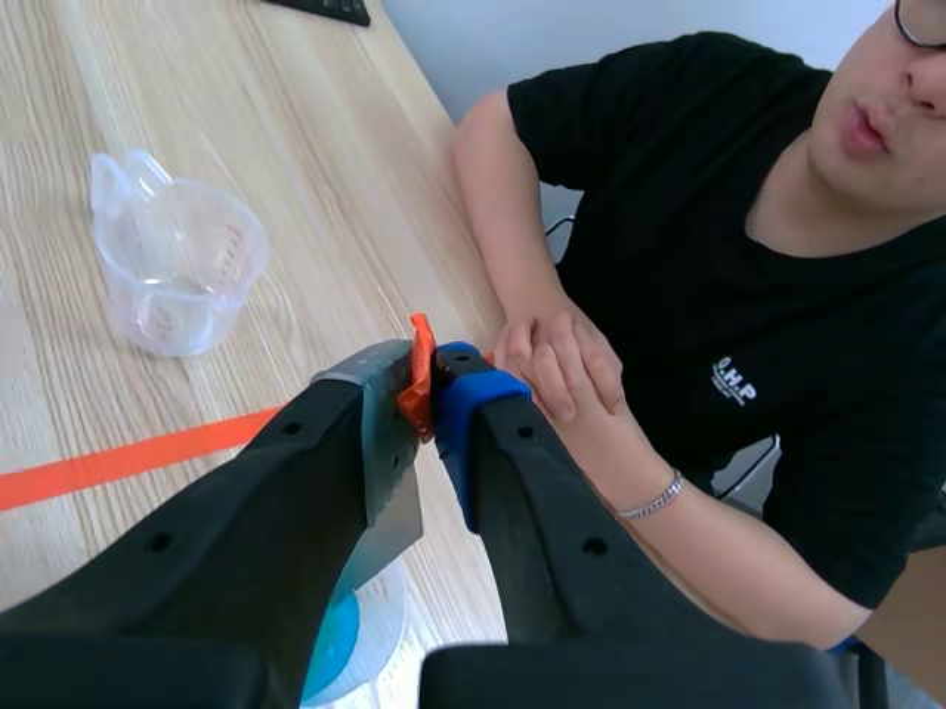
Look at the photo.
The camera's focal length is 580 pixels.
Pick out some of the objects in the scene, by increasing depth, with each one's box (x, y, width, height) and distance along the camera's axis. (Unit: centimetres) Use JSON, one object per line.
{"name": "orange tape strip", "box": [0, 408, 279, 103], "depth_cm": 31.4}
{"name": "clear container with blue", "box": [302, 560, 104, 148], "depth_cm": 32.4}
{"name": "clear plastic measuring cup", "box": [90, 149, 179, 207], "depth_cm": 41.2}
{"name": "silver bracelet", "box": [618, 468, 65, 53], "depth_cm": 48.5}

